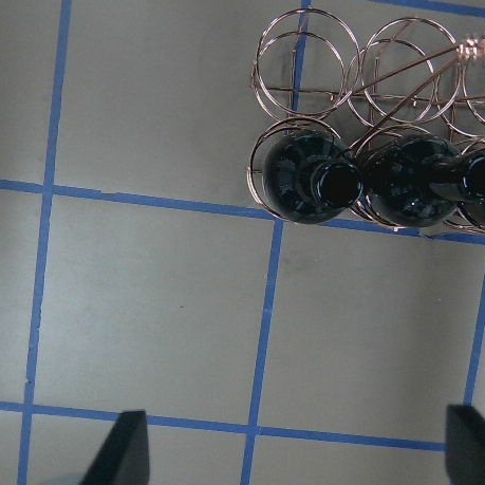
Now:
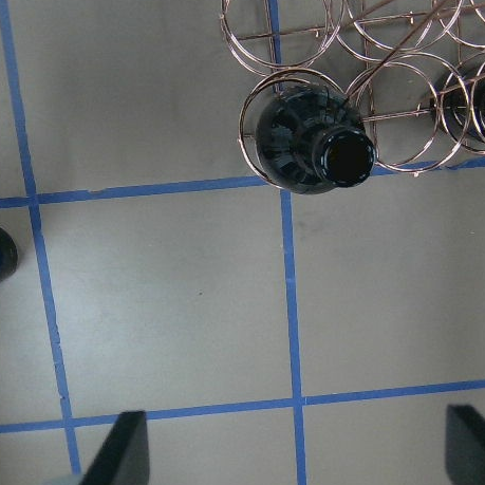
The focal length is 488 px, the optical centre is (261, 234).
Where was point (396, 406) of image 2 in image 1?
[344, 452]
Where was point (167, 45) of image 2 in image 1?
[200, 80]
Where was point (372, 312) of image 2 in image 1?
[337, 355]
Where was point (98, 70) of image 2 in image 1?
[135, 88]
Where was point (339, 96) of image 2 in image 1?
[342, 145]
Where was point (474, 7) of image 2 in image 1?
[466, 99]
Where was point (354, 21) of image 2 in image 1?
[365, 88]
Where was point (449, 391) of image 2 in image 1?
[395, 447]
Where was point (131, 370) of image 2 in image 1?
[100, 367]
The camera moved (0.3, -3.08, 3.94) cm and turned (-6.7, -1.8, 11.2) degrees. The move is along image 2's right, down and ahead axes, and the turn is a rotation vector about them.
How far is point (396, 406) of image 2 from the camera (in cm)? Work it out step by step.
In image 1: (344, 452)
Lens distortion: small
Corrected for the turn = (344, 452) rotated by (6.7, 1.8, -11.2) degrees = (390, 368)
Shift in y = 368 - 406 = -38 px
Pixels from centre = 368 - 234 = 134 px
Depth = (focal length * move down - pixels from centre * move ahead) / shift = (488 * (-3.08) - 134 * 3.94) / (-38) = (-1503.04 - 527.96) / (-38) = -2031 / (-38) = 53.4 cm
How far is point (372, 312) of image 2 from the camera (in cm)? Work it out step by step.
In image 1: (337, 355)
Lens distortion: small
Corrected for the turn = (337, 355) rotated by (6.7, 1.8, -11.2) degrees = (367, 279)
Shift in y = 279 - 312 = -33 px
Pixels from centre = 279 - 234 = 45 px
Depth = (focal length * move down - pixels from centre * move ahead) / shift = (488 * (-3.08) - 45 * 3.94) / (-33) = (-1503.04 - 177.3) / (-33) = -1680.34 / (-33) = 50.9 cm
